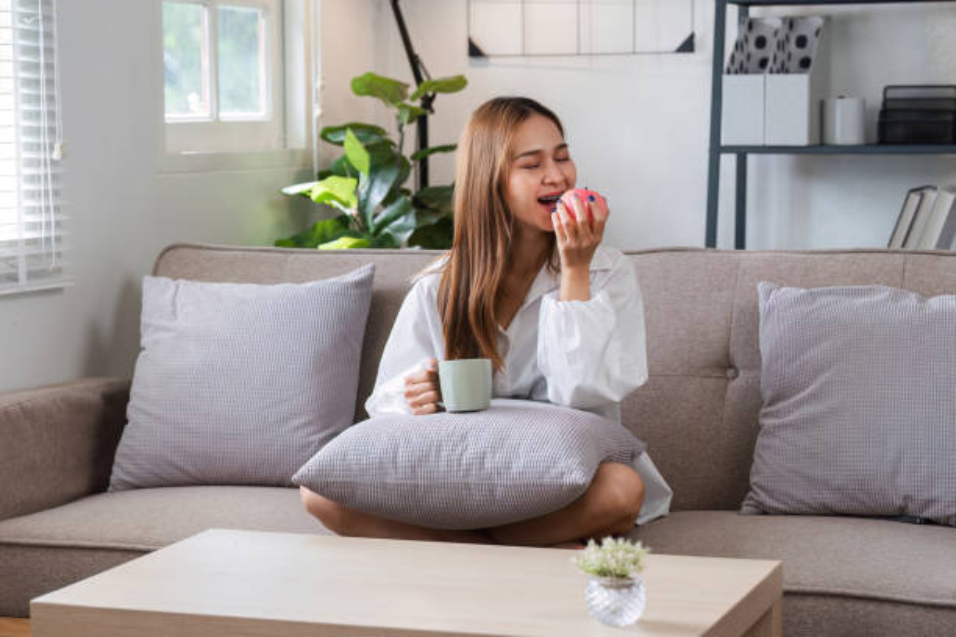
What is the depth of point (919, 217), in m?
3.434
